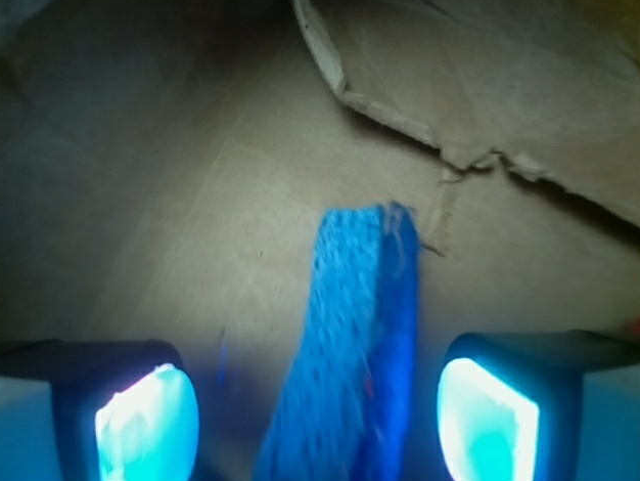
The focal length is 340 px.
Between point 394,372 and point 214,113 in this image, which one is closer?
point 394,372

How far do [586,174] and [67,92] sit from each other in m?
0.13

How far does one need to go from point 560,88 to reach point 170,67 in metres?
0.12

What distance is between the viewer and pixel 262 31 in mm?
103

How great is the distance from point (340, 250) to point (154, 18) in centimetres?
8.1

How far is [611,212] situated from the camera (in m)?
0.08

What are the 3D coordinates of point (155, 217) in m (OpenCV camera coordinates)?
(-0.044, -0.006, 0.089)

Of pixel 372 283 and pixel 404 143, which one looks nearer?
pixel 372 283

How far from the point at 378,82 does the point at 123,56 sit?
0.227ft

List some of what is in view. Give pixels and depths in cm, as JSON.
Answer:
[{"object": "blue sponge", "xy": [353, 343], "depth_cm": 5.8}]

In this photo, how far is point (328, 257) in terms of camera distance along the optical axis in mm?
66

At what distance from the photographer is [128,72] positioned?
0.09 m

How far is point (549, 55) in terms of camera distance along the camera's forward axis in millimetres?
100

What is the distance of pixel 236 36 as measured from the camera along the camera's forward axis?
101mm

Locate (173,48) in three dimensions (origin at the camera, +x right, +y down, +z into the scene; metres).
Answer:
(-0.042, -0.055, 0.092)

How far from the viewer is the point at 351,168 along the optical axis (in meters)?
0.09

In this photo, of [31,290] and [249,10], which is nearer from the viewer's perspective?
[31,290]

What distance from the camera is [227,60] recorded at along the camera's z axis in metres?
0.10
